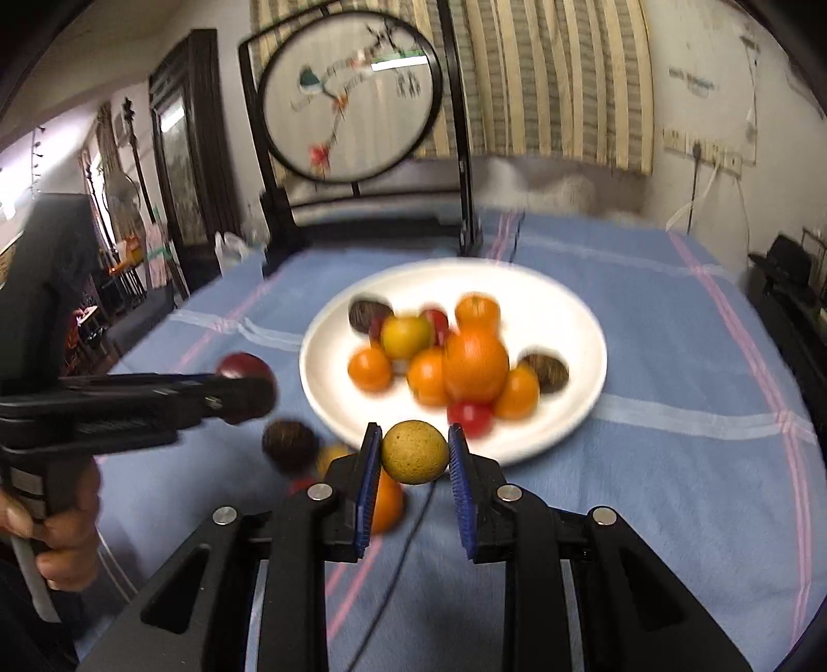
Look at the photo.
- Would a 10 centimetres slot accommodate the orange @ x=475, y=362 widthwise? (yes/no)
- Yes
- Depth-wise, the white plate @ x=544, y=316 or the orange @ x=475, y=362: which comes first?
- The orange
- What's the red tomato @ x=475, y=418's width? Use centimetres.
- About 2.9 centimetres
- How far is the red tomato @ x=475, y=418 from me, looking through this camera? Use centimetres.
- About 19.5 centimetres
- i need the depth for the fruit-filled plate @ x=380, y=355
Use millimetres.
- About 240 millimetres
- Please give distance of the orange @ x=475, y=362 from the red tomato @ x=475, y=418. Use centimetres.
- About 3.9 centimetres
